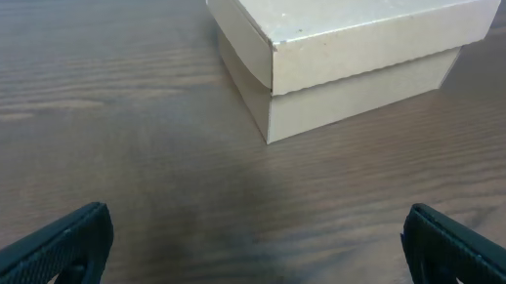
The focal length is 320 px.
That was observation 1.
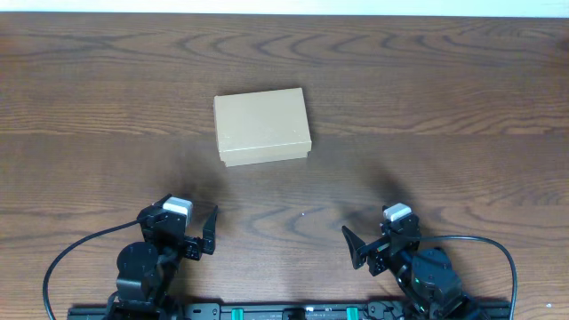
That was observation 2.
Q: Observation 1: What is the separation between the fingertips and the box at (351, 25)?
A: 15.6 cm
